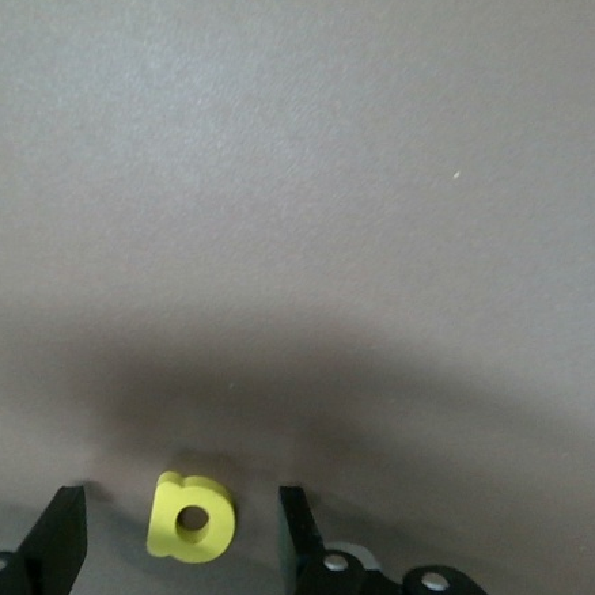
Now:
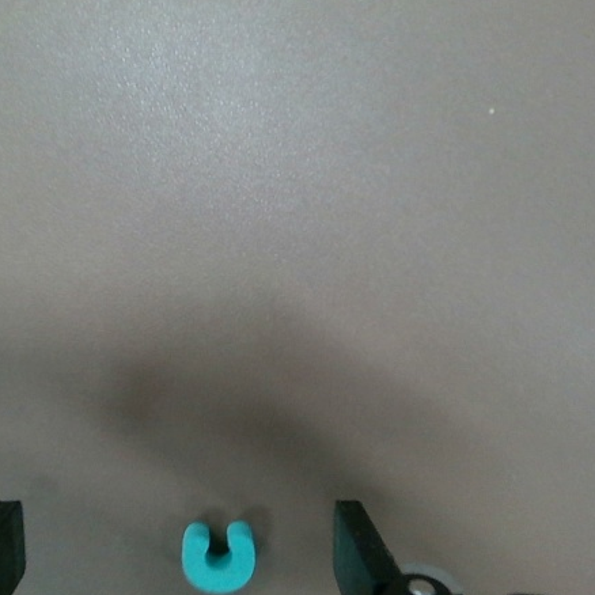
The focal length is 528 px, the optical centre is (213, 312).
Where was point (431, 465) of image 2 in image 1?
[486, 556]
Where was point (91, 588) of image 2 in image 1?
out of view
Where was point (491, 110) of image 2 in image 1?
[456, 174]
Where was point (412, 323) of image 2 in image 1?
[427, 416]
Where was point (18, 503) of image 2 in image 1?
on the gripper
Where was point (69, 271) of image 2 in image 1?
[59, 443]
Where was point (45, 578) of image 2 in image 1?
out of view
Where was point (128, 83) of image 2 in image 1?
[70, 245]
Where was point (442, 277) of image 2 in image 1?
[447, 361]
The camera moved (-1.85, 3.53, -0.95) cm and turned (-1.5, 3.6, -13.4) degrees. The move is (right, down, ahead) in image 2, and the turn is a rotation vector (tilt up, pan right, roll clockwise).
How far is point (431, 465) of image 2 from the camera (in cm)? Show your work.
In image 1: (486, 556)
Lens distortion: small
Corrected for the turn = (486, 556) rotated by (1.5, -3.6, 13.4) degrees = (383, 584)
Disparity in y = 584 - 465 = 119 px
Pixels from centre = 584 - 312 = 272 px
Depth = (focal length * move down - pixels from centre * move ahead) / disparity = (528 * 3.53 - 272 * (-0.95)) / 119 = (1863.84 - (-258.4)) / 119 = 2122.24 / 119 = 17.8 cm
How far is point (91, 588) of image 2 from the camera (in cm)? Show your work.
In image 1: out of view, so can't triangulate
Depth by eye ≈ 18.2 cm
